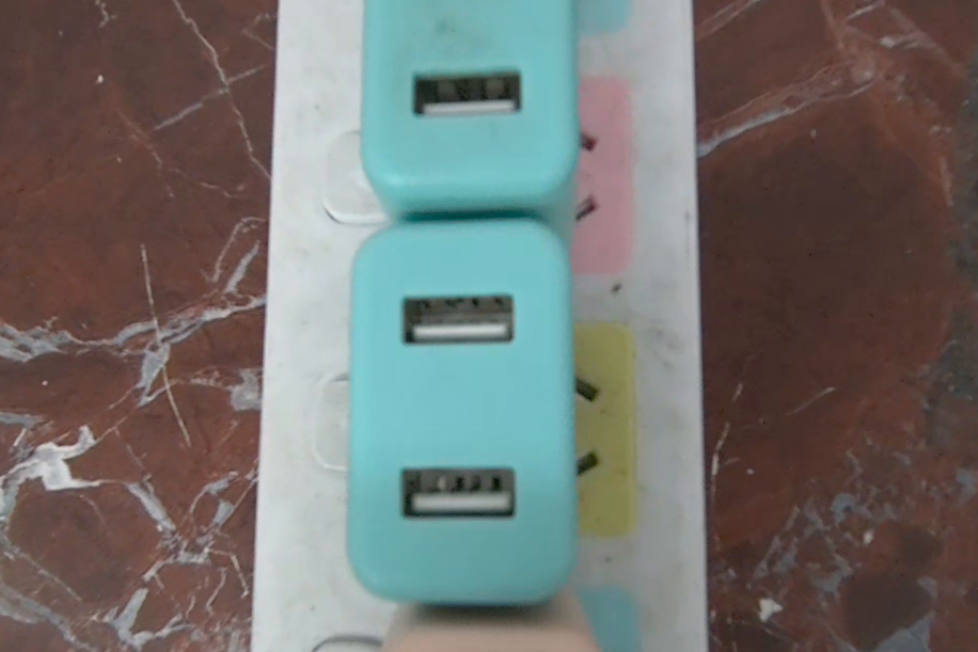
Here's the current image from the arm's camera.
With +z pointing forward from the camera, does the white power strip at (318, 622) have the lesser z coordinate compared with the plug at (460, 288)?
A) no B) yes
-> A) no
To touch the plug, would the camera have to travel farther than the white power strip is from it?
A) no B) yes
-> A) no
Treating the picture as a map oriented with north at the top, which is further south: the plug or the white power strip?
A) the plug B) the white power strip
-> B) the white power strip
